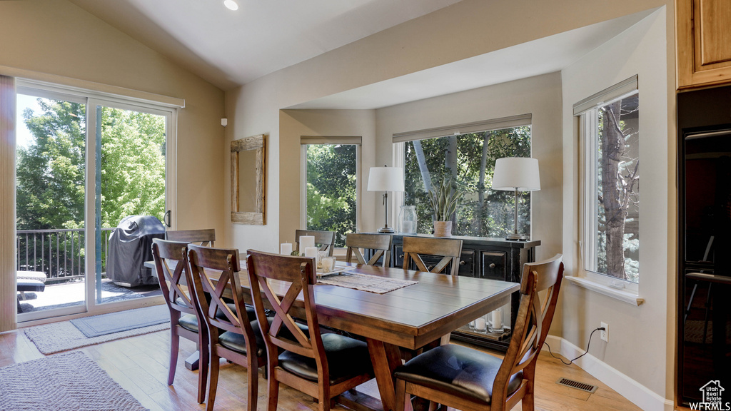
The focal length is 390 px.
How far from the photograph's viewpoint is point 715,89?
193 centimetres

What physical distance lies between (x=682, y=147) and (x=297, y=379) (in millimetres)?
2218

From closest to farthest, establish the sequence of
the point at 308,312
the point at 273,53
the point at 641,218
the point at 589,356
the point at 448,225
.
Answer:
the point at 308,312, the point at 641,218, the point at 589,356, the point at 448,225, the point at 273,53

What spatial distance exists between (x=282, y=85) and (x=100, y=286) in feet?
9.56

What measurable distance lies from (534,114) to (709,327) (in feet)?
6.44

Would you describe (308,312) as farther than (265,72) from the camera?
No

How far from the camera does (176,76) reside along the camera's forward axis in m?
4.74

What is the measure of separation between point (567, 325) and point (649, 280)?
0.97 metres

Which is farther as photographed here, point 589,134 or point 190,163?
point 190,163

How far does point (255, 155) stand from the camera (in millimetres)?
4734

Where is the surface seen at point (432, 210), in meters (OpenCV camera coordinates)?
(0.68, 0.05, 4.04)

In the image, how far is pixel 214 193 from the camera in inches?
203

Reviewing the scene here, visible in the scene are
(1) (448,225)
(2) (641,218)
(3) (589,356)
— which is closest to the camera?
(2) (641,218)

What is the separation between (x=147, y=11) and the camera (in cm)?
390

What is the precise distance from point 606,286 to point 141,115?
15.9ft

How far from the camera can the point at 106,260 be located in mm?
4230

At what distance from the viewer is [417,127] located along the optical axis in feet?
13.4

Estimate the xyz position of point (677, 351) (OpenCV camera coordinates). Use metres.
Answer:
(1.61, 0.75, 2.04)

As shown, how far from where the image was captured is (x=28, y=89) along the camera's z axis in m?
3.76

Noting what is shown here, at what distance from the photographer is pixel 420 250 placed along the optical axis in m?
2.62

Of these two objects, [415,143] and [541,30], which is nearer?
[541,30]

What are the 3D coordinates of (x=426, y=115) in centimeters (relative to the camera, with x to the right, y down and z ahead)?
(62, -92, 402)

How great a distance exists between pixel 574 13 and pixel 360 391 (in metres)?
2.67
